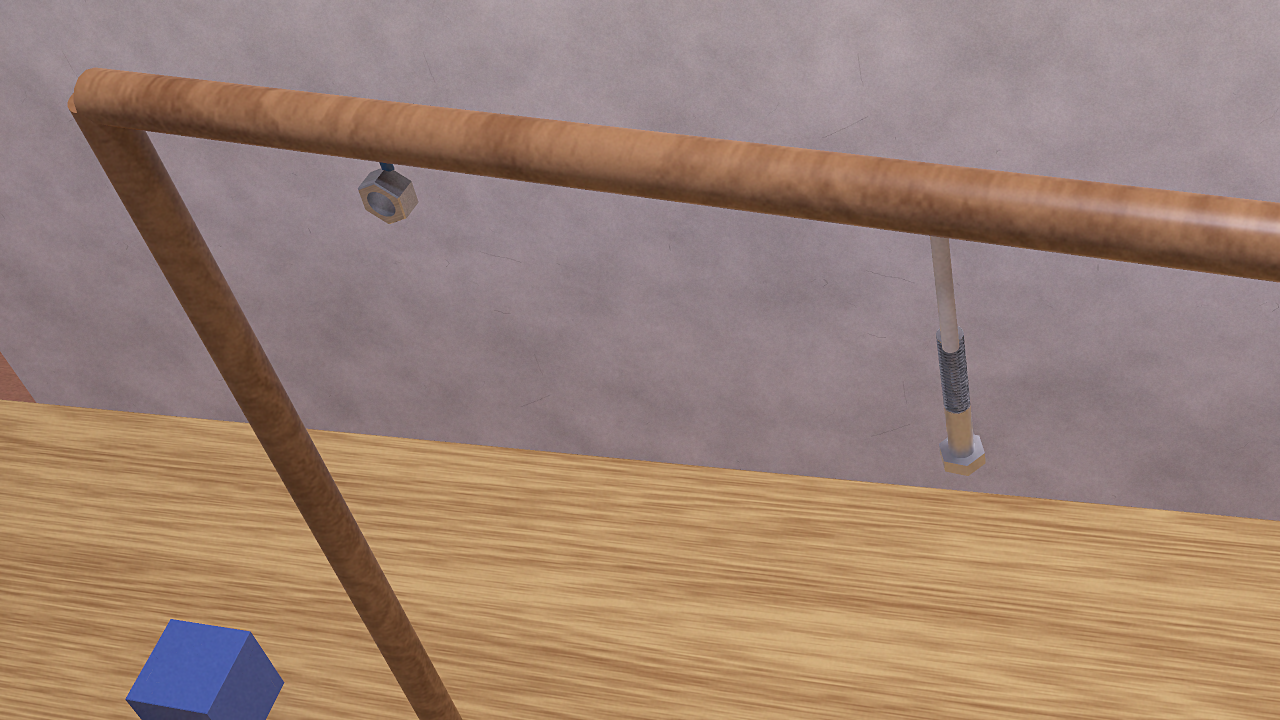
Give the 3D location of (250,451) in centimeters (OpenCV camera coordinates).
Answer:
(-19.9, 4.7, 82.8)

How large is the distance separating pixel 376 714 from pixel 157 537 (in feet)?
0.56

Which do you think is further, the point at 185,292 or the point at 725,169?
the point at 185,292

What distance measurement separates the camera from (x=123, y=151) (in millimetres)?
341

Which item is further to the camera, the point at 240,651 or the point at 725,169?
the point at 240,651

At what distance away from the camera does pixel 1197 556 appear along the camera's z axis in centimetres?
66.9

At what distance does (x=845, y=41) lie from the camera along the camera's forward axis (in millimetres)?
779

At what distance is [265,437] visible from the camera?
40.6cm

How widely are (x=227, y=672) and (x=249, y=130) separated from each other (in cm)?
41.8

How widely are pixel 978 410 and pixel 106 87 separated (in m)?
0.69

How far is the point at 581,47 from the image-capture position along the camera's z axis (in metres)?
0.83

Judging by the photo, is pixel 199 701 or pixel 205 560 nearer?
pixel 199 701

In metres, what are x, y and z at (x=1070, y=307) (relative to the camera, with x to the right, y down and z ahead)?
(0.229, -0.028, 0.866)

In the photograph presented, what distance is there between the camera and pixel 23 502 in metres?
0.84

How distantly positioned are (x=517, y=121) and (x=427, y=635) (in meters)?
0.47

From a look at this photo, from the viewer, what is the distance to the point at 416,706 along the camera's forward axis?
49.5 cm

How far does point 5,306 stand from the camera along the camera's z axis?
1159 mm

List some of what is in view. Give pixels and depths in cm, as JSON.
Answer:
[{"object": "bolt", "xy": [958, 416], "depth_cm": 29.9}, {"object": "nut", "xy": [388, 195], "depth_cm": 31.2}]
